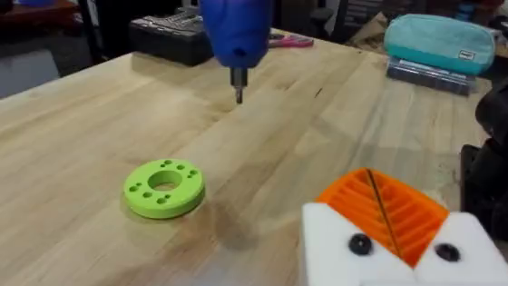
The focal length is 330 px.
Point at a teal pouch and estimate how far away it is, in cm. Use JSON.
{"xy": [442, 42], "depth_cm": 72.7}
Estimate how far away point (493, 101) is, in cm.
37.2
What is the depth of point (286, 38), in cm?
89.2
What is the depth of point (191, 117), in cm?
54.3
